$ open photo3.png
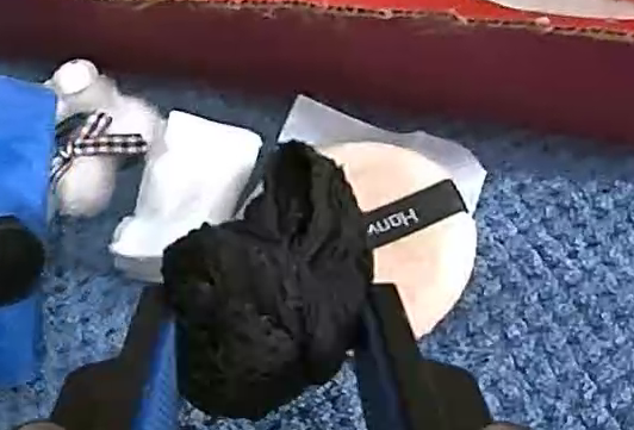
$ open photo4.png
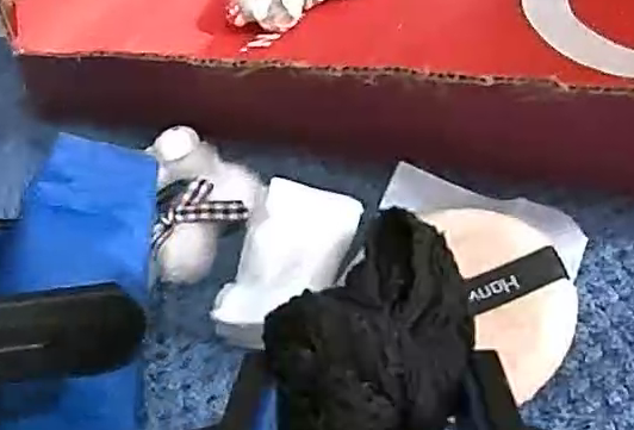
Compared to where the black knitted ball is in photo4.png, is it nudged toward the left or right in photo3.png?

Left

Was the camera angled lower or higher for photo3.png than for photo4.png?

Lower

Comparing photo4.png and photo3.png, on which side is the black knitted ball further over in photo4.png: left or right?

Right

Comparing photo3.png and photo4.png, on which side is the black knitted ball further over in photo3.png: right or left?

Left

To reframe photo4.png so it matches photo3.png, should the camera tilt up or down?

Down

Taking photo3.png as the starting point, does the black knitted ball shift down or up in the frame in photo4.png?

Down

